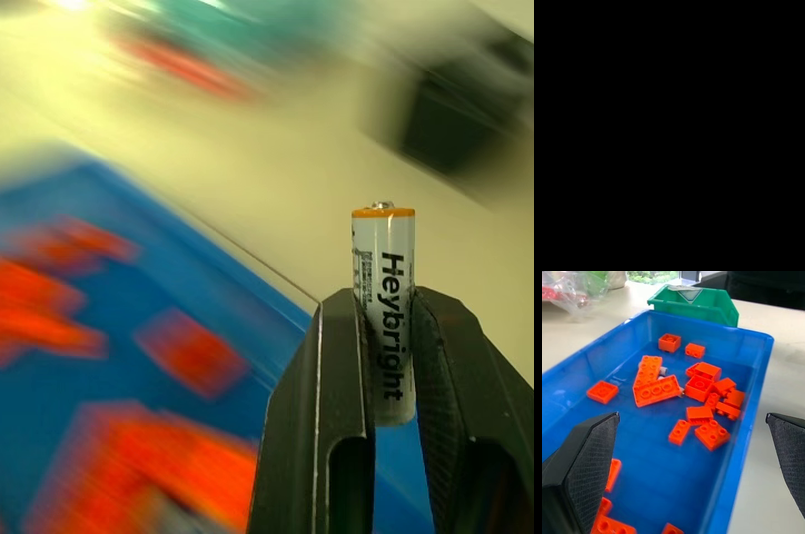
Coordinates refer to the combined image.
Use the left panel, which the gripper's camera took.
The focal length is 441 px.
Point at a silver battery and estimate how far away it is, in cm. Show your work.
Location: (383, 322)
Opposite edges: (382, 203), (383, 427)
Apparent size = √((383 - 382)² + (427 - 203)²) = 224 px
Real size ≈ 4.7 cm
Depth = focal length × real size / apparent size = 441 × 4.7 / 224 = 9.3 cm
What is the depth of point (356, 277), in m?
0.09
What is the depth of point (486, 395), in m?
0.06
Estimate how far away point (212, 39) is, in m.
0.43
